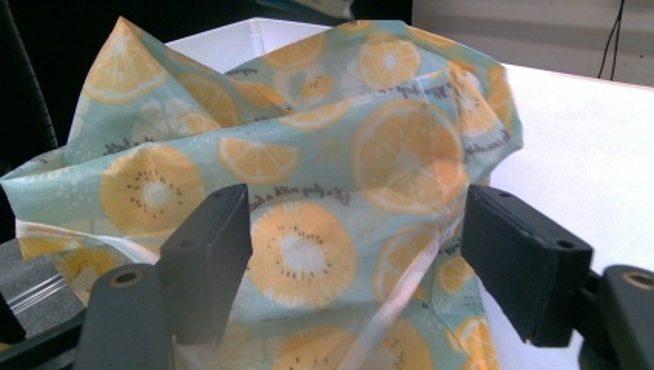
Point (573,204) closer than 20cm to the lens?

No

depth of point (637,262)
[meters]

0.204m

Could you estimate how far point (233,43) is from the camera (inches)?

23.1in

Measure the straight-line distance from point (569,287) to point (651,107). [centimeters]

38.5cm

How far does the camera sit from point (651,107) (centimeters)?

32.8cm

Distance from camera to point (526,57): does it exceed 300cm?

No

